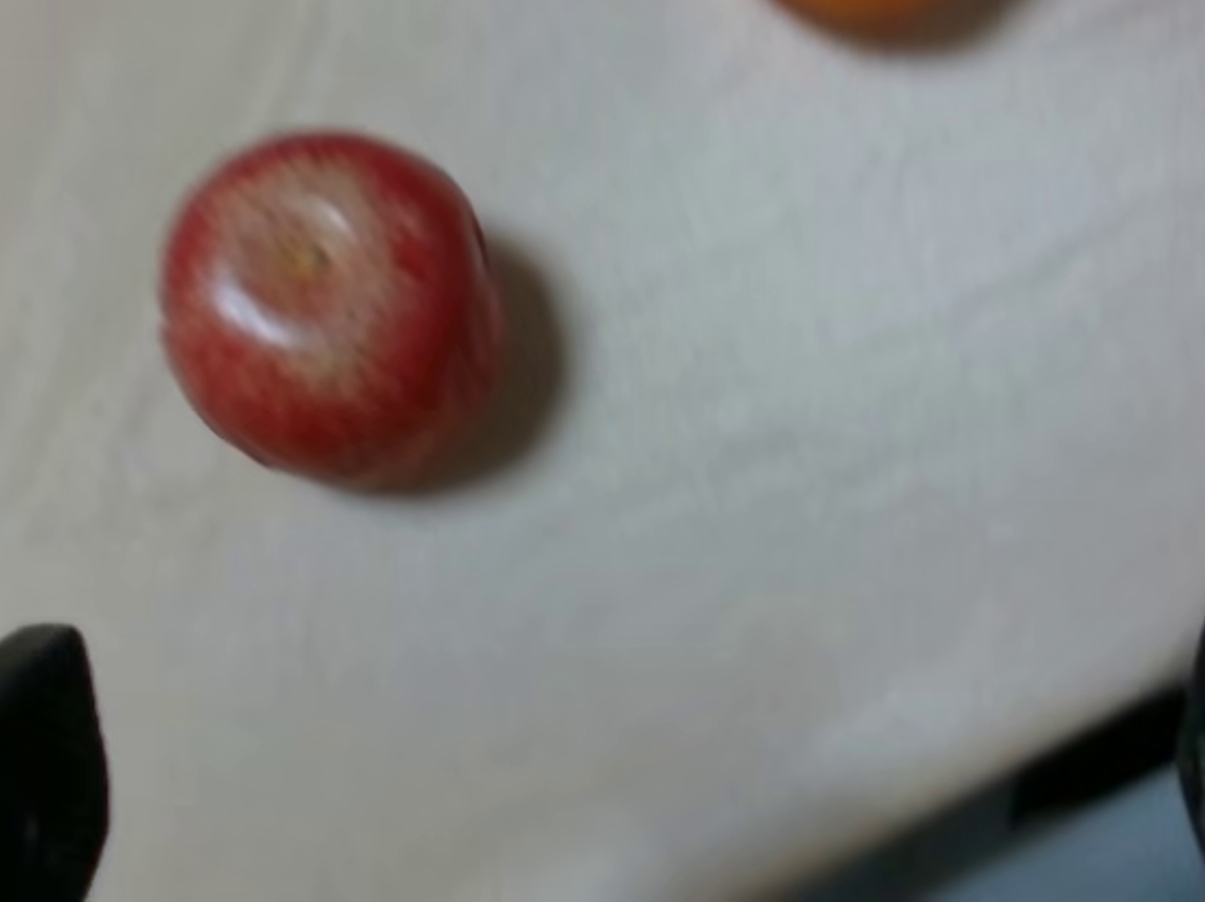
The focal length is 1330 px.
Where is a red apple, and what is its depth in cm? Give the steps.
Position in the image: (330, 303)
Endpoints: (331, 134), (331, 479)
Size in the image = 479 − 134 = 345 px
Real size ≈ 7.2 cm
Distance from the camera = focal length × real size ÷ size in the image = 1330 × 7.2 ÷ 345 = 27.8 cm
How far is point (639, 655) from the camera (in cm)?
31.9
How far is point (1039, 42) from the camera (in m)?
0.357
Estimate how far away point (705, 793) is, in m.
0.313
